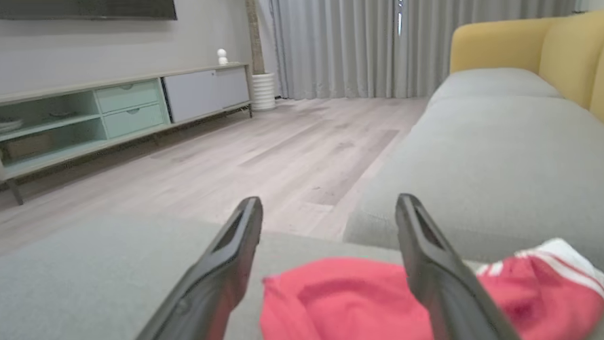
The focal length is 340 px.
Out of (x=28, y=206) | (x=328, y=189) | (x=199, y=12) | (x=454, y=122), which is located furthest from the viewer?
(x=199, y=12)

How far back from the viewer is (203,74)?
2.569 metres

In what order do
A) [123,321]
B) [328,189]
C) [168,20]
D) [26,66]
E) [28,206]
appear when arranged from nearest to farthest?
[123,321] → [328,189] → [28,206] → [26,66] → [168,20]

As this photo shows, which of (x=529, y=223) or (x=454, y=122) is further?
(x=454, y=122)

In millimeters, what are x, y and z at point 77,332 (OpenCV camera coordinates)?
(-204, 148, 308)

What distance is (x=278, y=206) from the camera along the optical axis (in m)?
1.369

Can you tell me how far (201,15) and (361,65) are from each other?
1637 millimetres

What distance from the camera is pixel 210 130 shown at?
2814 millimetres

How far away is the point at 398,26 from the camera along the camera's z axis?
129.83 inches

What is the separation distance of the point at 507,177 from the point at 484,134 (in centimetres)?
27.8

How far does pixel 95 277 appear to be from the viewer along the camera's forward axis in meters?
0.394

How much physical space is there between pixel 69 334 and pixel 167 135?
8.810 feet

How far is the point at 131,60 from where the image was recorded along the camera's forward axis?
2.463m

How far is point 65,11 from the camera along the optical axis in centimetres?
199.7

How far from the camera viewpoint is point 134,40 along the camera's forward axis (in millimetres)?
2471

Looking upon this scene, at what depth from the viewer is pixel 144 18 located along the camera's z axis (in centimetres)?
244.1

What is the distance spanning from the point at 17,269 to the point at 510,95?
5.058ft

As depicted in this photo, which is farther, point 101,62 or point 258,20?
point 258,20

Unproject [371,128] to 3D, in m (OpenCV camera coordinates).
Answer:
(0.505, -0.302, 2.409)

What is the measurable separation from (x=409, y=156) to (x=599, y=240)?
38.0 cm

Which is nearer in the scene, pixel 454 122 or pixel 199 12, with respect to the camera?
pixel 454 122

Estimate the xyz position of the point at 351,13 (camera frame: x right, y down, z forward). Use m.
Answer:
(0.510, -1.614, 3.466)

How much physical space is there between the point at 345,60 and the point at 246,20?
110.3 centimetres
